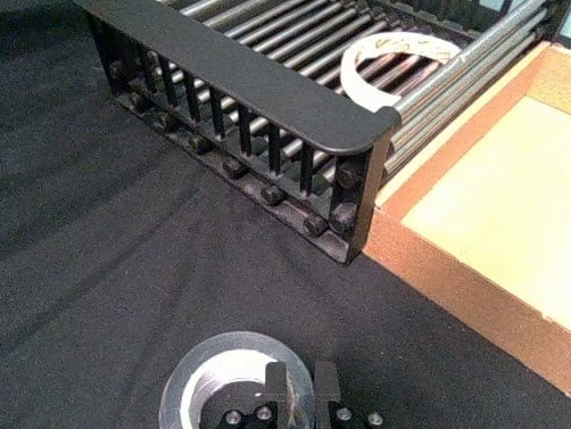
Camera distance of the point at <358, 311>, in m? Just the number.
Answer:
0.216
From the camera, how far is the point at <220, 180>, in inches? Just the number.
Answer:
10.8
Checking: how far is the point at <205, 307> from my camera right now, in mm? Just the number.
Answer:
218
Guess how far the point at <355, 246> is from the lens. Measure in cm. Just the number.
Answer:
22.6
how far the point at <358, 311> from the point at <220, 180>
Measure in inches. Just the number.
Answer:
4.6
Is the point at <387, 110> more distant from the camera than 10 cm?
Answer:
Yes
